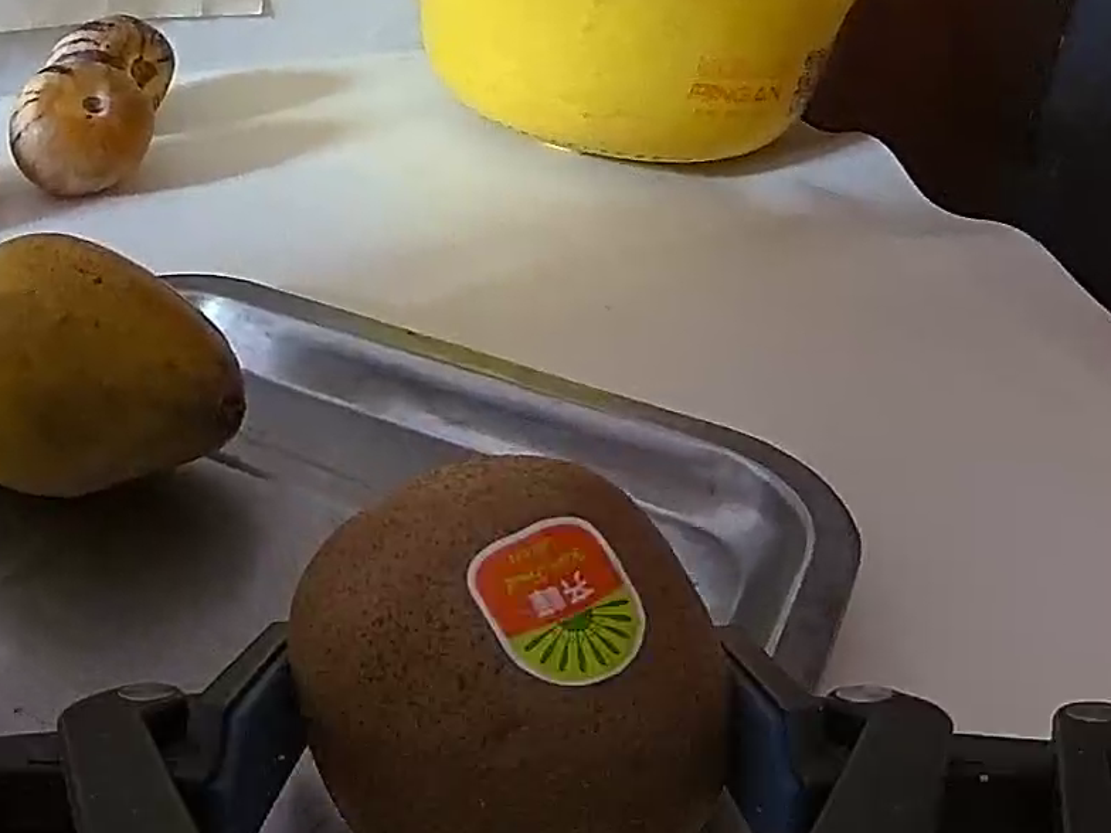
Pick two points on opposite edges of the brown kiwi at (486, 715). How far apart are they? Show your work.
Actual span ≈ 4.7 cm
Opposite edges: (331, 796), (703, 603)
Apparent span = sqrt((703 - 331)^2 + (796 - 603)^2) = 419 px
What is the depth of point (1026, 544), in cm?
24.2
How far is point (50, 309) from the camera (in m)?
0.19
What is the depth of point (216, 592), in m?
0.20
